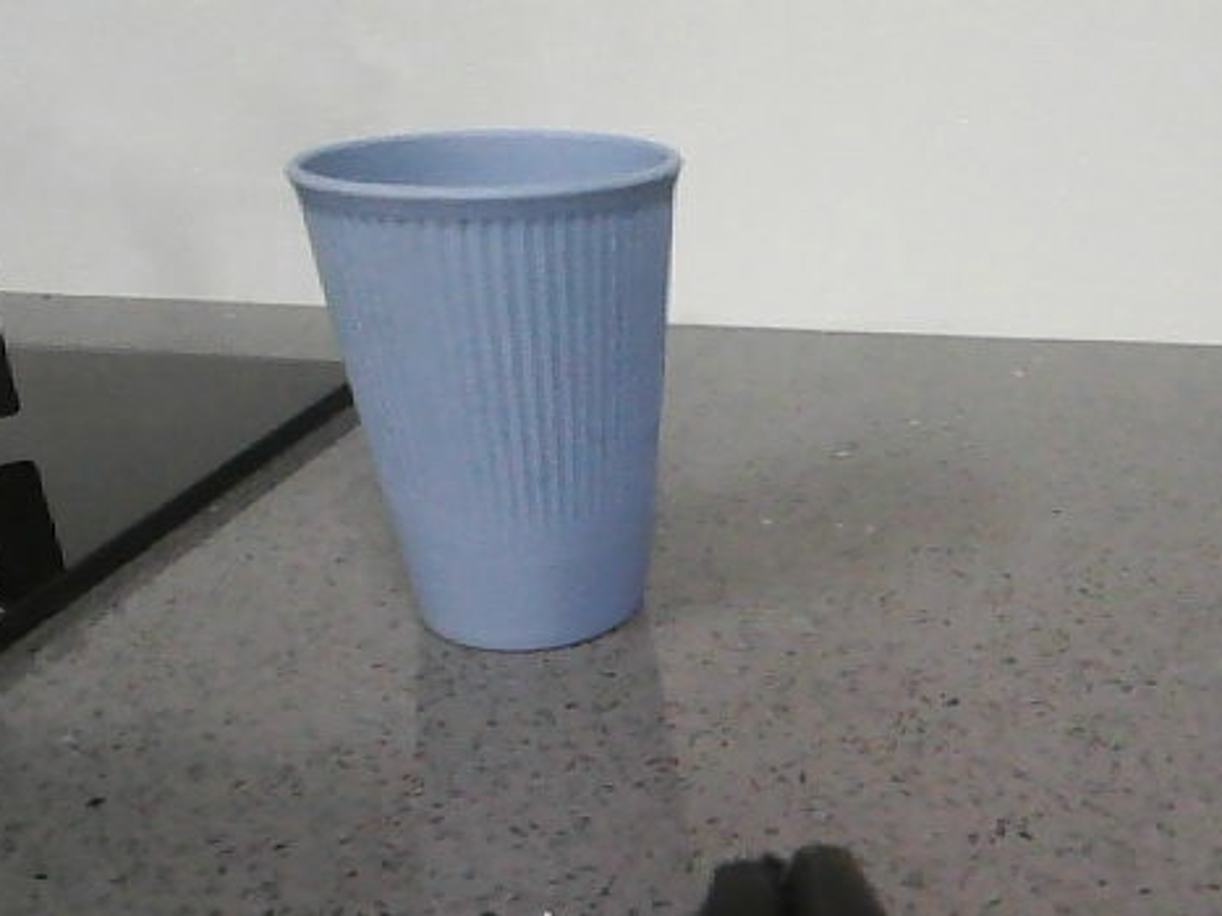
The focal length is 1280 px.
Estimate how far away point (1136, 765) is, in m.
0.263
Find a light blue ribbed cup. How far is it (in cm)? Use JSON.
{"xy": [493, 263], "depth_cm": 24.8}
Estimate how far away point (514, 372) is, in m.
0.262
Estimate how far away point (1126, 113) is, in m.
0.507
